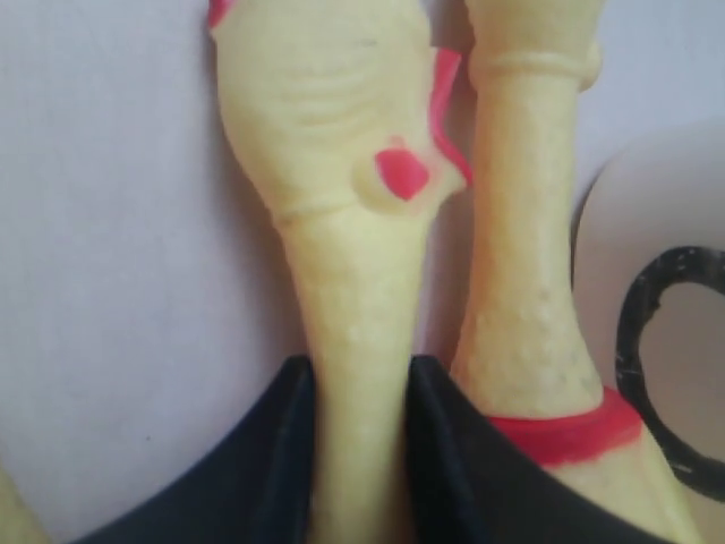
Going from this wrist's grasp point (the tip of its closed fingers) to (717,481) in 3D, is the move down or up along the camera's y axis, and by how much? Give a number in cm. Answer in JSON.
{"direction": "down", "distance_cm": 2.7}

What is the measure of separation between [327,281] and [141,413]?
0.056 m

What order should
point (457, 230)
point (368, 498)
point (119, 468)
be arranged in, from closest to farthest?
point (368, 498), point (119, 468), point (457, 230)

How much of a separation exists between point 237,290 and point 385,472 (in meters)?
0.055

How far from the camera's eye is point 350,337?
104mm

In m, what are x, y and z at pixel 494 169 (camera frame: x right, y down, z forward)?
(0.034, -0.020, 0.141)

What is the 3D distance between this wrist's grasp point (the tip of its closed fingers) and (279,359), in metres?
0.029

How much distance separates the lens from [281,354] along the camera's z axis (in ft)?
0.461

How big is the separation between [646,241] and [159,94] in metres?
0.139

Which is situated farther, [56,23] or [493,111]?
[493,111]

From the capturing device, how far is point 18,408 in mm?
113

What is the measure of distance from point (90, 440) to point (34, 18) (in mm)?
87

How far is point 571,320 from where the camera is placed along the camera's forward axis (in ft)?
0.438

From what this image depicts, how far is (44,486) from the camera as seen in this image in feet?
0.379

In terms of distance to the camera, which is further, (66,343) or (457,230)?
(457,230)

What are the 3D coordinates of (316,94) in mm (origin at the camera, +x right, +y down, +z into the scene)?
(-8, -29, 106)

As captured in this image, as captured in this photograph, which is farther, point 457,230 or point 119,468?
point 457,230

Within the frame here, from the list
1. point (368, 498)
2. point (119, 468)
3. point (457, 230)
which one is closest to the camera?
point (368, 498)

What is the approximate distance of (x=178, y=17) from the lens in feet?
0.409

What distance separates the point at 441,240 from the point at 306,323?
63mm

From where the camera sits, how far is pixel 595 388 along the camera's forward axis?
127 mm

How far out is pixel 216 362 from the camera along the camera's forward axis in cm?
13.2

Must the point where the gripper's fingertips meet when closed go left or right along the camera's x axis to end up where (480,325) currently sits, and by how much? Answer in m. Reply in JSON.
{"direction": "right", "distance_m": 0.031}

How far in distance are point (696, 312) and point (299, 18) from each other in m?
0.127

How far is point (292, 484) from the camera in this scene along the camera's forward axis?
0.236 feet

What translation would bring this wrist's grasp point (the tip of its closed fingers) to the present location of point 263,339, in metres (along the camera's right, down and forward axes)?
(-0.024, -0.009, 0.018)

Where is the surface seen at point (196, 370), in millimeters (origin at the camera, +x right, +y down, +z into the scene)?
(-38, 28, 130)
